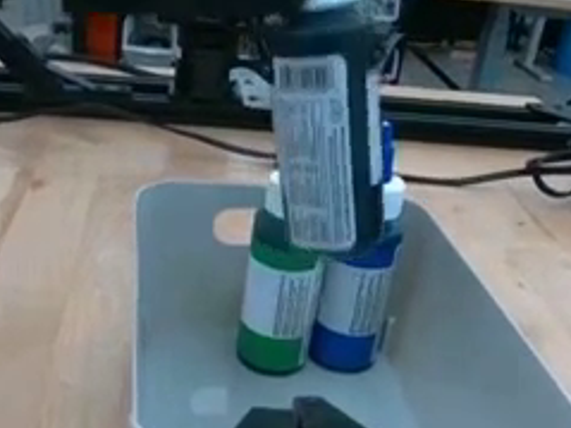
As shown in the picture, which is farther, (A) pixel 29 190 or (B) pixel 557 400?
(A) pixel 29 190

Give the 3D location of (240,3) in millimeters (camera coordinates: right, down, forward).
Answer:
(-14, -62, 239)

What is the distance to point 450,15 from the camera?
2404mm

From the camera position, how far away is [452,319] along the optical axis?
329 mm

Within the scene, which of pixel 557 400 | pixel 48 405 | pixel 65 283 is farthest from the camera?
pixel 65 283

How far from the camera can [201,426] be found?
32.9 cm

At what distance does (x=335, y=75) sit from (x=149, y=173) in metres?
0.360

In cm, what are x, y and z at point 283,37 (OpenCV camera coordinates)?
(-0.2, -5.4, 24.5)

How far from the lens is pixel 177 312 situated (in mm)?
384

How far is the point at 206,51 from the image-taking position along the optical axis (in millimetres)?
686

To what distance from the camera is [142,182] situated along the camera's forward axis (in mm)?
568

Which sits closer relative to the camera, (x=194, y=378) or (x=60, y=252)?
(x=194, y=378)

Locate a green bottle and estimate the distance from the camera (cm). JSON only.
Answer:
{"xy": [280, 302], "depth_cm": 34.6}

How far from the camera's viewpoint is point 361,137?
0.253m

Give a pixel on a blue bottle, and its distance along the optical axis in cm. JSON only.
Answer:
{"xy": [357, 307], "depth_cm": 35.7}

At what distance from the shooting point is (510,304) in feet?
1.540

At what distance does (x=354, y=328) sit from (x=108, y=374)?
0.387ft

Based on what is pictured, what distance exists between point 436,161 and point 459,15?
6.102 ft
